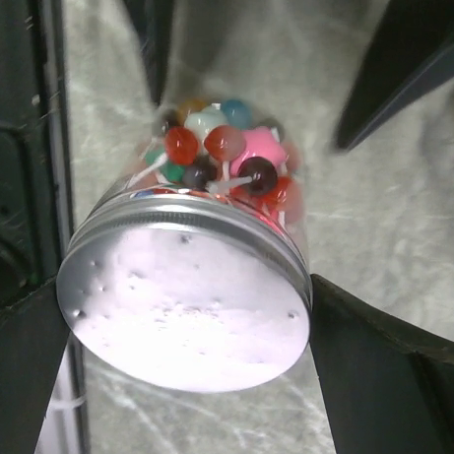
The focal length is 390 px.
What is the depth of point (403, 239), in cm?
21.4
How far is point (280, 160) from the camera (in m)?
0.154
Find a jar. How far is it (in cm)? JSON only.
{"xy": [185, 283], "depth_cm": 11.3}
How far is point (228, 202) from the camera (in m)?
0.116
